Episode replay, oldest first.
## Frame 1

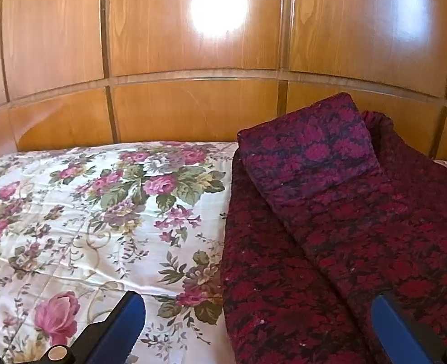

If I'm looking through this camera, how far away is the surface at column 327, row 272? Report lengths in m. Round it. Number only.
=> 0.20
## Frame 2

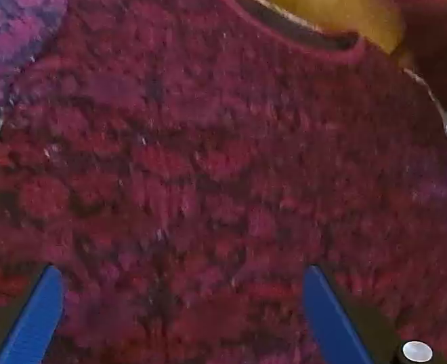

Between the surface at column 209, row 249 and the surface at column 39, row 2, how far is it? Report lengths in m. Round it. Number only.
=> 0.15
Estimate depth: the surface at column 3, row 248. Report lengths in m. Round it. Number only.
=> 0.13
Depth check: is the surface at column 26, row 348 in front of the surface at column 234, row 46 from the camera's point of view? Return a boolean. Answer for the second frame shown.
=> true
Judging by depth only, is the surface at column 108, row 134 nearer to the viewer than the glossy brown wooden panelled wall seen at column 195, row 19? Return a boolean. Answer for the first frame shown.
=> false
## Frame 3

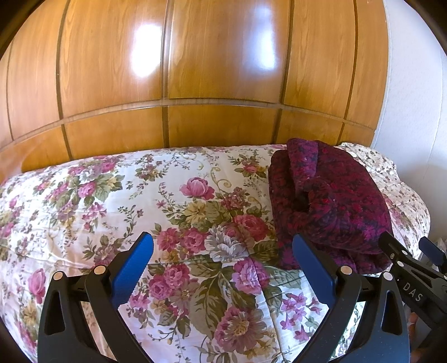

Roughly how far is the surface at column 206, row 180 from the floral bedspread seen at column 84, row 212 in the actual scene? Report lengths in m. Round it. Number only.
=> 0.26
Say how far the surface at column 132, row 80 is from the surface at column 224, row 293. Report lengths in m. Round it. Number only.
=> 0.55
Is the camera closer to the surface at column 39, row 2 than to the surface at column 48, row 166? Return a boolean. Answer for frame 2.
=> false
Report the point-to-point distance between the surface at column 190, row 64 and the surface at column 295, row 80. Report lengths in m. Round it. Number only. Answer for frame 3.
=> 0.36
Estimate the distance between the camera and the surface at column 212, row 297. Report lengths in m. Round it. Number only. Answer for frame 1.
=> 0.23
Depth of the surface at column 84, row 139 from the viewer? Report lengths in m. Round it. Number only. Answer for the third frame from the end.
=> 0.66
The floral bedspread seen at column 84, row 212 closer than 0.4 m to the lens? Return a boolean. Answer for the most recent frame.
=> true
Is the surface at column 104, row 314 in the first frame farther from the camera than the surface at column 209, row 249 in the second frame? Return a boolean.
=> true
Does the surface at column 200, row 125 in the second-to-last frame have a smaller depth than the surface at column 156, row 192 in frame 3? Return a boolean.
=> true
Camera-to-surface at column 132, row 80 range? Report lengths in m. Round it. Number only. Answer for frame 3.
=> 0.38
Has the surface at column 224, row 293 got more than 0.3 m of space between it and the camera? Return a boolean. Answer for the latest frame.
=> false
